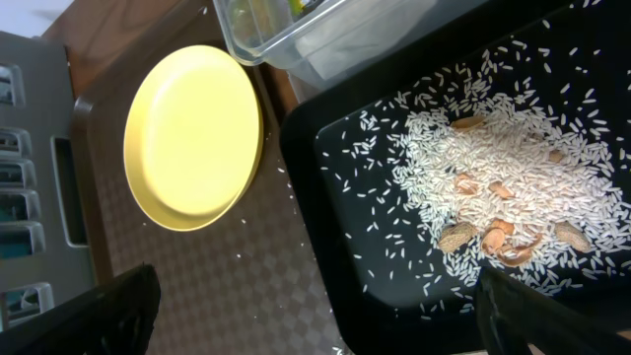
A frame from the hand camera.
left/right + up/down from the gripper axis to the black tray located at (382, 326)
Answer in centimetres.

5.1 right; 13.1 down

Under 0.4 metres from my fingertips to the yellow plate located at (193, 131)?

yep

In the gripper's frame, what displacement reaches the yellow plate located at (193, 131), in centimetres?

12.5 left; 2.4 down; 24.8 forward

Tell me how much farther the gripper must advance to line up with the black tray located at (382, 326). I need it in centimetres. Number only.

9.9

